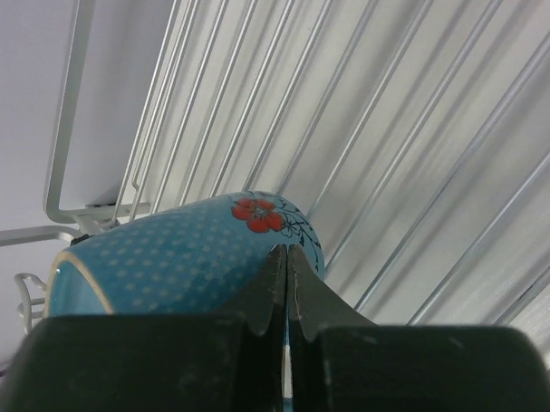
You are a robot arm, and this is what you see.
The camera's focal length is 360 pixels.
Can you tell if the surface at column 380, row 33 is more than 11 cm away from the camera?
Yes.

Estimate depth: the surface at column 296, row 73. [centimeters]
Approx. 23.1 cm.

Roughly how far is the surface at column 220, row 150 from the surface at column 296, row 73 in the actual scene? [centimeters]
Approx. 9.0 cm.

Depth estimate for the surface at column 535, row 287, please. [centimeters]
Approx. 16.0 cm.

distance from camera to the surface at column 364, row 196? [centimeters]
Approx. 21.1 cm.

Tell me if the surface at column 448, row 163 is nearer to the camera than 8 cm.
No.

